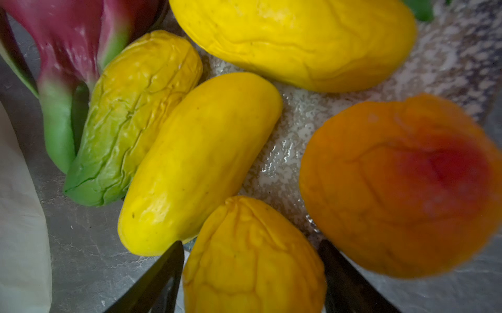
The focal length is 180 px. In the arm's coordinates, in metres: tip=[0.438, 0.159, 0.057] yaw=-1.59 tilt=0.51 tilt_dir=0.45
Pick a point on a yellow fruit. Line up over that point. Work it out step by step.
Yellow fruit: at (325, 46)
Spot straight below the gripper: (248, 253)
Offset right in the image ≈ 0.035 m
Offset up in the image ≈ 0.094 m
Image right, in the arm's axes = (cos(yaw), sin(yaw)) = (cos(-1.59), sin(-1.59)) = (-0.019, -1.000)
Image up, in the arm's axes = (-sin(yaw), cos(yaw)) = (1.000, -0.019)
Move = offset right * image right + offset up * image up = 0.035 * (-0.019, -1.000) + 0.094 * (1.000, -0.019) = (0.093, -0.037) m
Goal = tip + move = (0.438, 0.159) + (0.093, -0.037) = (0.531, 0.122) m
Length of the move = sqrt(0.093^2 + (-0.037)^2) = 0.100 m
Lined up before the move (within 0.02 m)? 0.100 >= 0.02, so no
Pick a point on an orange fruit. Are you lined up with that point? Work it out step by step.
Orange fruit: at (401, 168)
Spot straight below the gripper: (248, 253)
Offset right in the image ≈ 0.053 m
Offset up in the image ≈ 0.047 m
Image right, in the arm's axes = (cos(yaw), sin(yaw)) = (cos(-1.59), sin(-1.59)) = (-0.019, -1.000)
Image up, in the arm's axes = (-sin(yaw), cos(yaw)) = (1.000, -0.019)
Move = offset right * image right + offset up * image up = 0.053 * (-0.019, -1.000) + 0.047 * (1.000, -0.019) = (0.046, -0.054) m
Goal = tip + move = (0.438, 0.159) + (0.046, -0.054) = (0.484, 0.105) m
Length of the move = sqrt(0.046^2 + (-0.054)^2) = 0.071 m
Lined up (within 0.02 m)? 0.071 >= 0.02, so no
